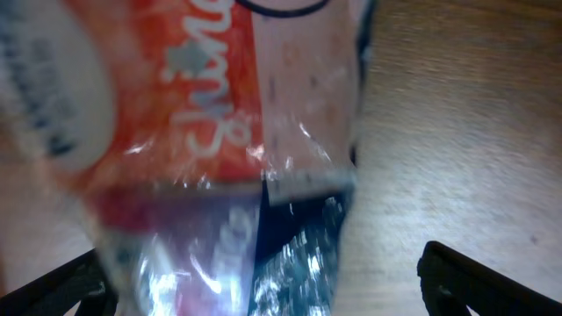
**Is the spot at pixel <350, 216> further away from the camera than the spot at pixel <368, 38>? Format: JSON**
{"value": true}

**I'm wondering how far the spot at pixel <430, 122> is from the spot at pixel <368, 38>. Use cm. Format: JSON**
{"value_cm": 4.5}

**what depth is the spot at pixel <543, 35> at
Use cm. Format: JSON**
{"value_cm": 10.4}

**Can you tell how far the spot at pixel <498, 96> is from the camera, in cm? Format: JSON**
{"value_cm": 11.4}

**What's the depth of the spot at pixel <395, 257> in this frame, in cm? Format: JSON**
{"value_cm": 15.0}

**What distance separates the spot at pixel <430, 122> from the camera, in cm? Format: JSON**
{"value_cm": 11.7}

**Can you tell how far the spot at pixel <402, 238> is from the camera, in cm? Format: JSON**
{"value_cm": 14.4}

